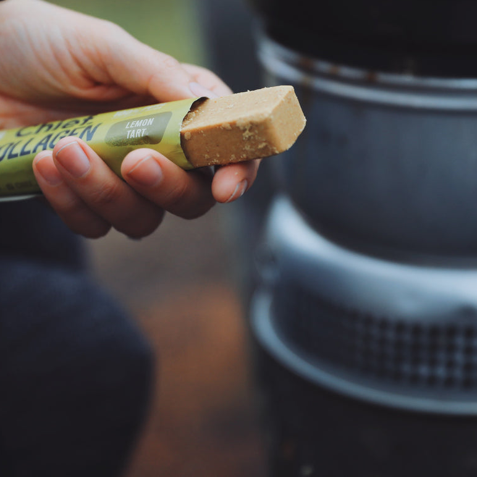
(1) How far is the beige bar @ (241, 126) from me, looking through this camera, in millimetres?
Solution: 345 mm
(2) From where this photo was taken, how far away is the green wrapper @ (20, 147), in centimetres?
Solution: 39.1 cm
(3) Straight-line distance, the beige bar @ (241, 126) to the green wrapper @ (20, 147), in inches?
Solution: 3.5 in
